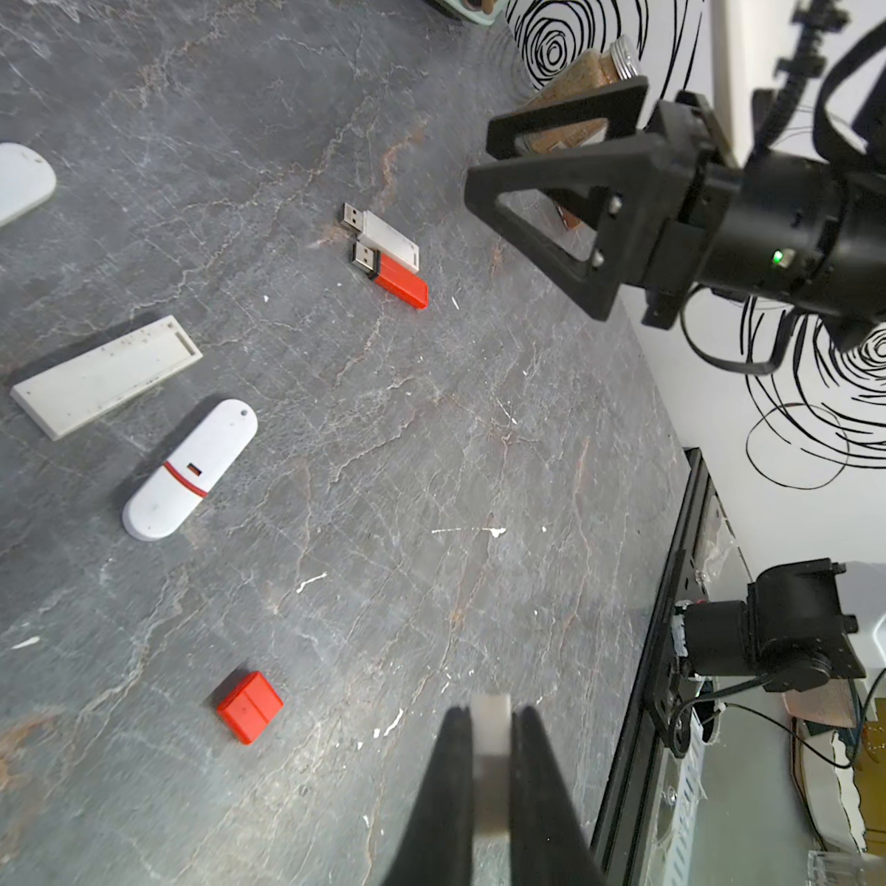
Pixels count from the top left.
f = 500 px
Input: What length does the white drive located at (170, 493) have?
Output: It's about 6.1 cm long.
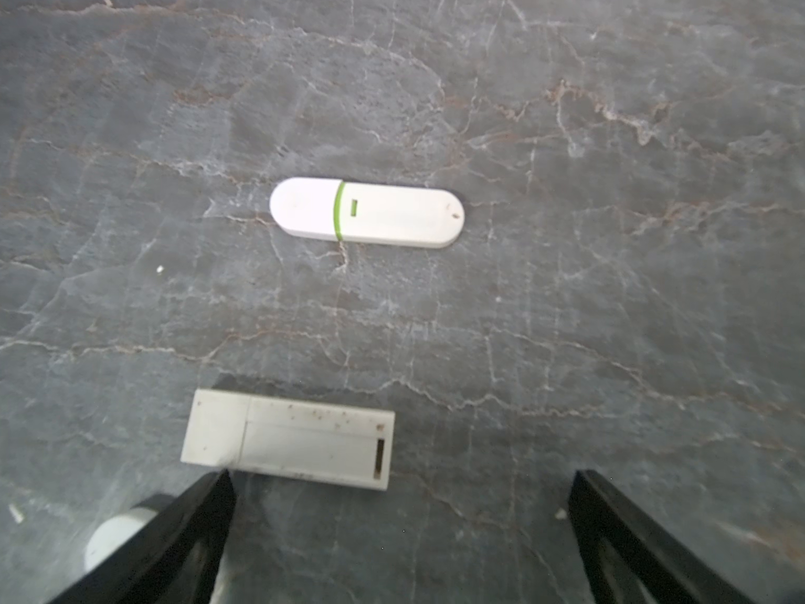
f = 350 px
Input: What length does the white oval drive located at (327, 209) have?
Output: It's about 6.0 cm long.
